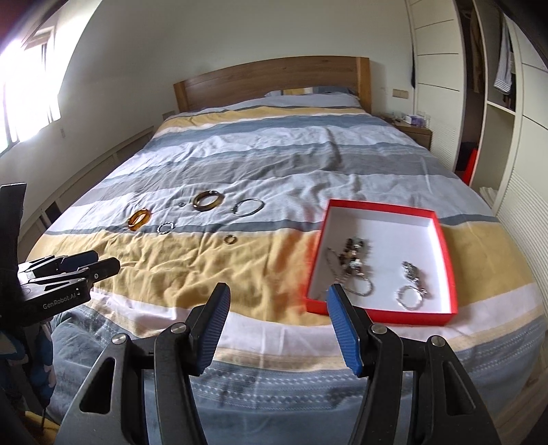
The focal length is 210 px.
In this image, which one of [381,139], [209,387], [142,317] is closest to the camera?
[209,387]

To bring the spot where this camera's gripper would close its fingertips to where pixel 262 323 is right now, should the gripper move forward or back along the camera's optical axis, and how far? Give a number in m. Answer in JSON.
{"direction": "forward", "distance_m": 0.114}

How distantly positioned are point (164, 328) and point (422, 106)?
2.26 m

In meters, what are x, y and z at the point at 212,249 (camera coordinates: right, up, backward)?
(-0.119, -0.029, -0.367)

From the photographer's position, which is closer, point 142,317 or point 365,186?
point 142,317

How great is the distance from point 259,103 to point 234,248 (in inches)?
58.79

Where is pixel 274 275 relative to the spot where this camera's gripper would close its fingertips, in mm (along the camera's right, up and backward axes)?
(-7, -25, -178)

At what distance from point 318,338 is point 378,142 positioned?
0.73 m

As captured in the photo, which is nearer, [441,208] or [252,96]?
[441,208]

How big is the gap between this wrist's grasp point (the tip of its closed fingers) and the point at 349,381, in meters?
0.15

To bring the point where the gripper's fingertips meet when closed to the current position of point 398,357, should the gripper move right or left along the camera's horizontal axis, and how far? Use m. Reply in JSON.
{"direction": "right", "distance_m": 0.041}

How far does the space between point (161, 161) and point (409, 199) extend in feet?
3.28

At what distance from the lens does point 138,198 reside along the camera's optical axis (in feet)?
1.88

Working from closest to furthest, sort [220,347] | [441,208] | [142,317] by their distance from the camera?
1. [220,347]
2. [142,317]
3. [441,208]

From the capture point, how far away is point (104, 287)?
0.31 metres

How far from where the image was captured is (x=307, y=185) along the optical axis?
1.565 ft

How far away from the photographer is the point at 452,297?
0.648 ft

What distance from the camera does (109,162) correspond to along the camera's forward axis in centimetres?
138.9

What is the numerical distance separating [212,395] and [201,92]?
2.22 m

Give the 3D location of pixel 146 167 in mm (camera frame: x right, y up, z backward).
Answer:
(-625, 313, -827)

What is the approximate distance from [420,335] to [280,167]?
0.52 meters

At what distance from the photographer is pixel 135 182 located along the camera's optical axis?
697mm

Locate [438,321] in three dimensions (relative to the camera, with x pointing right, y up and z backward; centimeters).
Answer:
(20.1, -11.0, -19.1)

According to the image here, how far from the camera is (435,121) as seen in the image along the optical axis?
47.22 inches

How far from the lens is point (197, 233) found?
1.328 feet

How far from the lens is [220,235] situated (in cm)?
39.3

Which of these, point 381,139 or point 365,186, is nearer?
point 365,186
